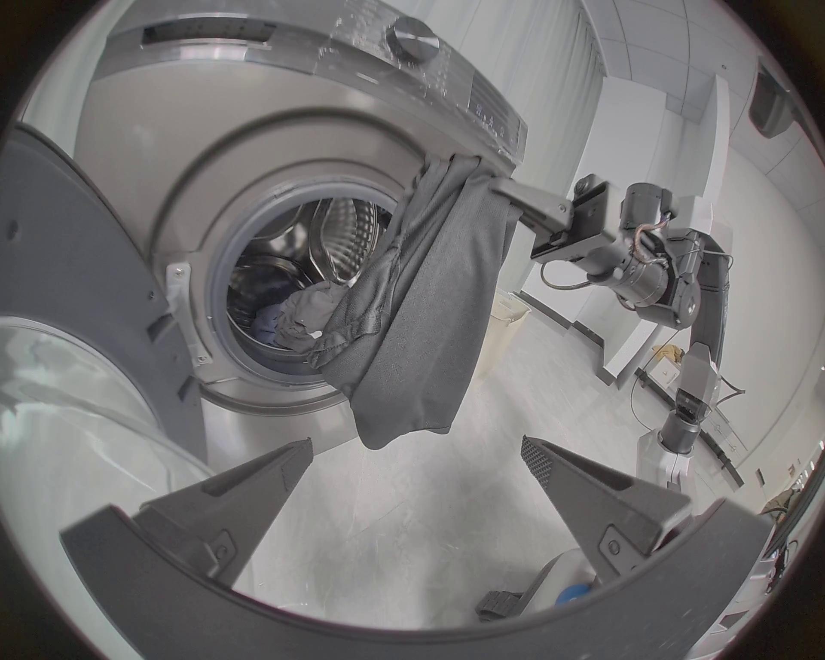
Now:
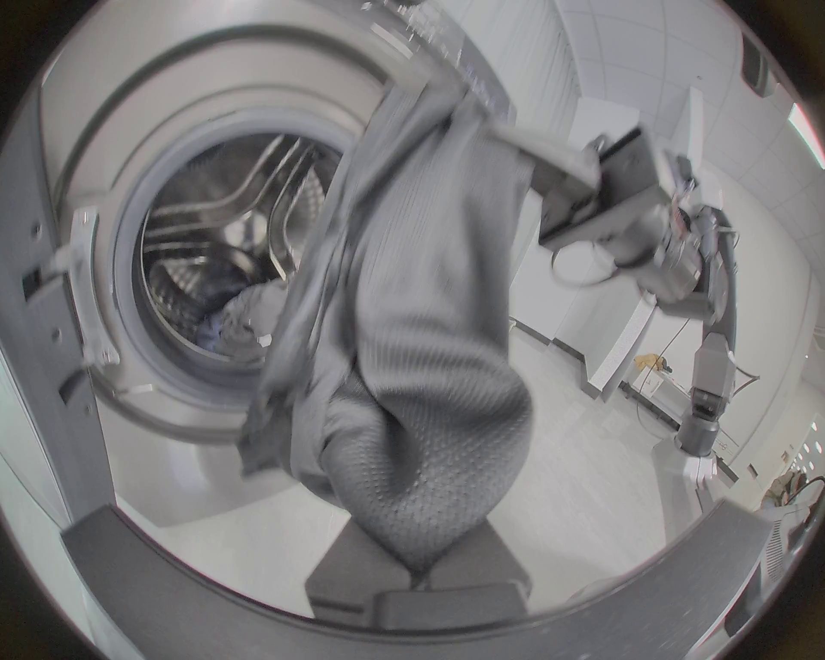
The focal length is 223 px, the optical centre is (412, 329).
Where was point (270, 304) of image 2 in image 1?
[319, 306]
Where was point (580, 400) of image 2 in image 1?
[594, 385]
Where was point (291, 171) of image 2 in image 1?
hidden
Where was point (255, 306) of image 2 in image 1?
[305, 307]
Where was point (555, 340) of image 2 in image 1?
[576, 323]
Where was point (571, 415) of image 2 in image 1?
[582, 400]
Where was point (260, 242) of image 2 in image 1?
[300, 246]
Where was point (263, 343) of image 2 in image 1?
[314, 336]
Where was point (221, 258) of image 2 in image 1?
[267, 264]
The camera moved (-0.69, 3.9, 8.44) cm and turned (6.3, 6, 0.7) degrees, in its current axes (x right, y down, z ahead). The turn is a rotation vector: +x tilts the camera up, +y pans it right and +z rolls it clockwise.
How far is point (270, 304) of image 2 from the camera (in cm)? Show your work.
Match in image 1: (319, 306)
Lens distortion: too large to triangulate
Estimated depth ≈ 30.2 cm
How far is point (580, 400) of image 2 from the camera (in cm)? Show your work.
Match in image 1: (594, 385)
Lens distortion: too large to triangulate
Estimated depth ≈ 127.8 cm
